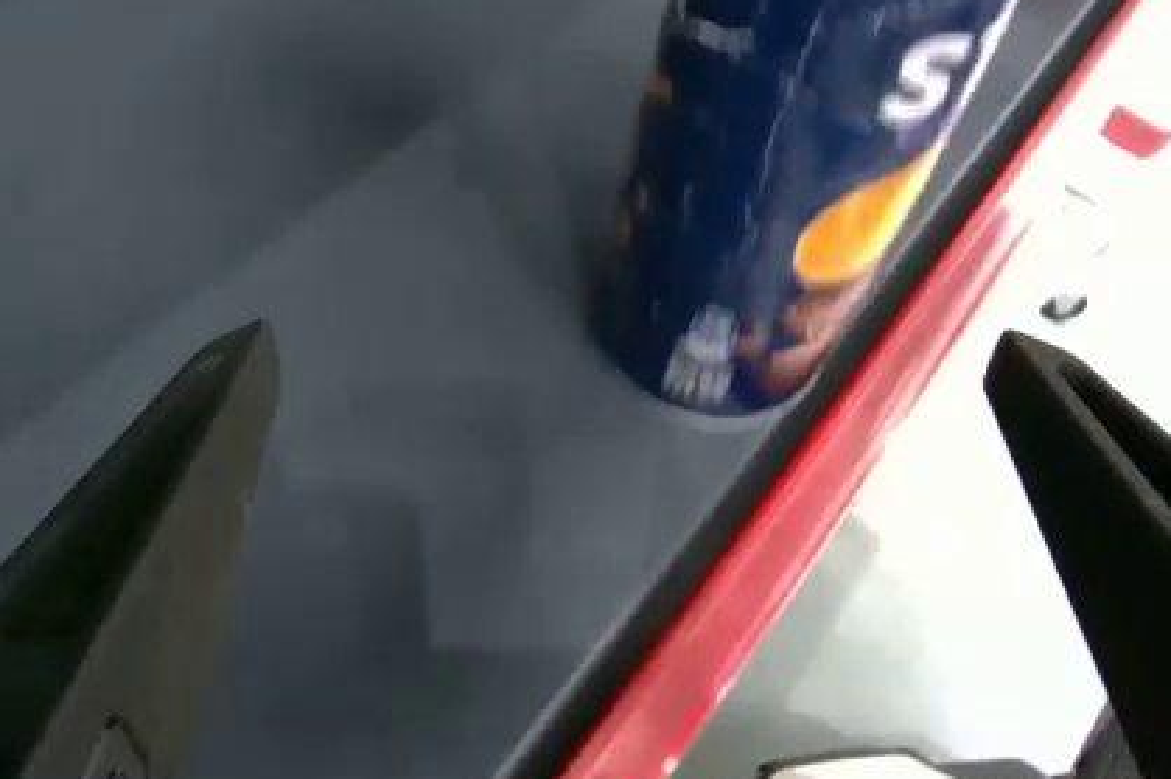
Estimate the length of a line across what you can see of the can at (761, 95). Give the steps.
True size: about 5.8 cm
Edges: (660, 50), (929, 170)
Size in pixels = sqrt((929 - 660)^2 + (170 - 50)^2) = 295 px
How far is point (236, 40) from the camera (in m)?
0.300
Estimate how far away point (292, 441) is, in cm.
23.2
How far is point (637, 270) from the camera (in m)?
0.218
